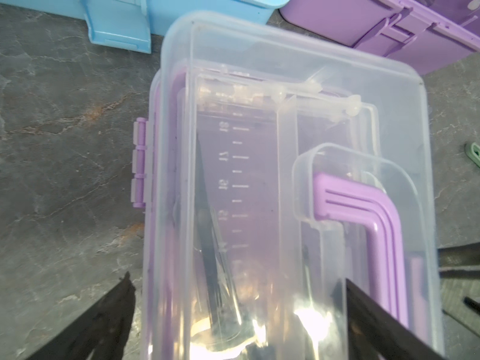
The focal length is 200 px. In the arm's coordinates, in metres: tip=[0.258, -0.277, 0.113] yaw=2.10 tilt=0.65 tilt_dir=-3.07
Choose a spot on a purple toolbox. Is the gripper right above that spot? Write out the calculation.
Purple toolbox: at (425, 34)
Where the gripper would land: (193, 246)
Offset right in the image ~ 0.245 m
Offset up in the image ~ 0.213 m
Image right, in the arm's axes = (cos(yaw), sin(yaw)) = (cos(2.10), sin(2.10)) = (-0.505, 0.863)
Image up, in the arm's axes = (-sin(yaw), cos(yaw)) = (-0.863, -0.505)
Move = offset right * image right + offset up * image up = 0.245 * (-0.505, 0.863) + 0.213 * (-0.863, -0.505) = (-0.308, 0.104) m
New position = tip + move = (0.258, -0.277) + (-0.308, 0.104) = (-0.050, -0.173) m
Distance to move = sqrt((-0.308)**2 + 0.104**2) = 0.325 m
Lined up (within 0.02 m)? 0.325 >= 0.02, so no
